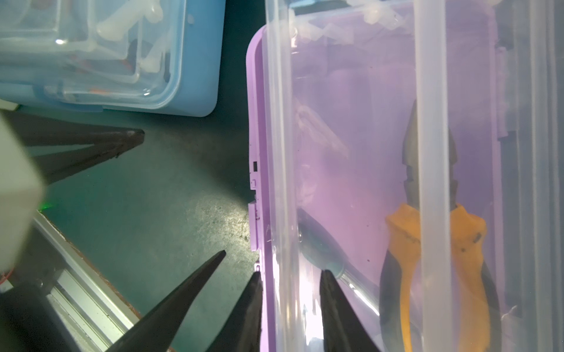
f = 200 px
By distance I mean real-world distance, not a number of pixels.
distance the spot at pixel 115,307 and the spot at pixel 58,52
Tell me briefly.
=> Straight line: 26.9cm.
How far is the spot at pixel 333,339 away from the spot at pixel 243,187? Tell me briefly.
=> Estimated: 16.4cm.
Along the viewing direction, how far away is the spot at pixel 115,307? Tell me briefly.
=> Somewhere near 24.7cm.
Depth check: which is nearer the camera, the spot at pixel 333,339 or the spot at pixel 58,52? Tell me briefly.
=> The spot at pixel 333,339, I think.
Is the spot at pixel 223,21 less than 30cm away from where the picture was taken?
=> Yep.
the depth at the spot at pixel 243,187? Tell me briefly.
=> I'd estimate 22.0cm.
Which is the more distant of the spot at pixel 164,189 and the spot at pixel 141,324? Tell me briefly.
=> That would be the spot at pixel 164,189.
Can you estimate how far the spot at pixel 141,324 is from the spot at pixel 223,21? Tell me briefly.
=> Straight line: 25.5cm.
